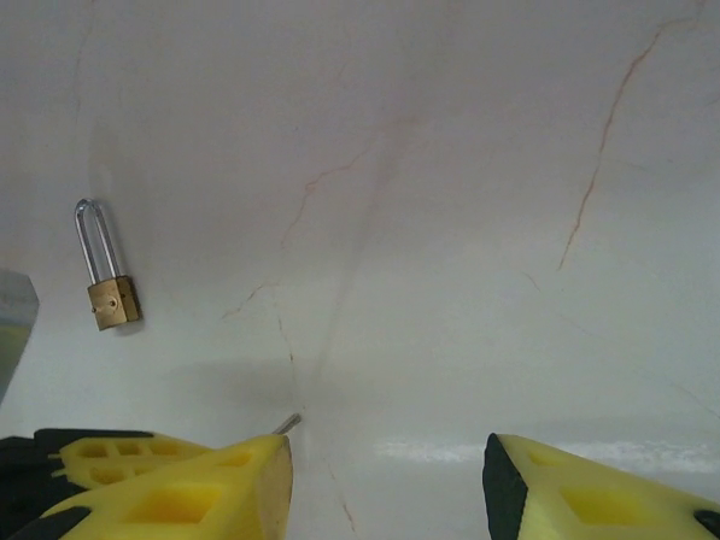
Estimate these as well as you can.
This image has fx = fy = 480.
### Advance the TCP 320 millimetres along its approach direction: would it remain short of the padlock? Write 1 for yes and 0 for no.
0

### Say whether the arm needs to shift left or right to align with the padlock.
Left.

